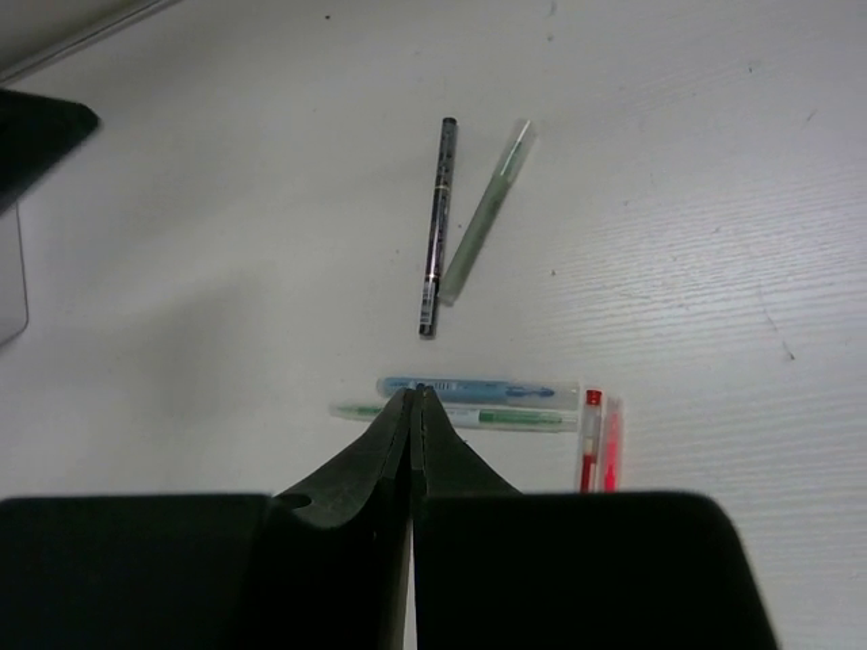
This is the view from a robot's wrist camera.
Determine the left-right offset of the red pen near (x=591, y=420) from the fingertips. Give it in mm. 87 mm right
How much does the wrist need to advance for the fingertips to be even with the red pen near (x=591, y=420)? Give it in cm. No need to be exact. 6 cm
